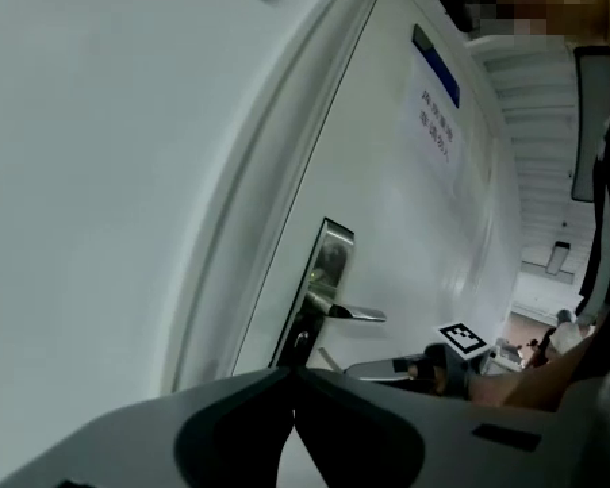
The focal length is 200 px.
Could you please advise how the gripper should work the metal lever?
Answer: Press the free end down gently.
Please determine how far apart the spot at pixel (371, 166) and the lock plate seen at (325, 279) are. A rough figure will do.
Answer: 219 millimeters.
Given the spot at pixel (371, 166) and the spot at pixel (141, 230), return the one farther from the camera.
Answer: The spot at pixel (371, 166).
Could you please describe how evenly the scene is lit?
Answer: The lighting is uneven, with a bright area toward the right and dimmer, greyish tones across the left.
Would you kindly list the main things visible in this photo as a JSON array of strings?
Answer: ["white door", "metal door handle", "door lock plate", "paper sign", "dark blue strip", "black-and-white square marker", "person's arm", "black gripper fingers"]
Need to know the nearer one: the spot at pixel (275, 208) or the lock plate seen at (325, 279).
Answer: The spot at pixel (275, 208).
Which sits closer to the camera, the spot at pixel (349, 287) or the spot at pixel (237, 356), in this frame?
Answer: The spot at pixel (237, 356).
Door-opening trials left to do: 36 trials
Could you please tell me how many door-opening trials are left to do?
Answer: 36 trials
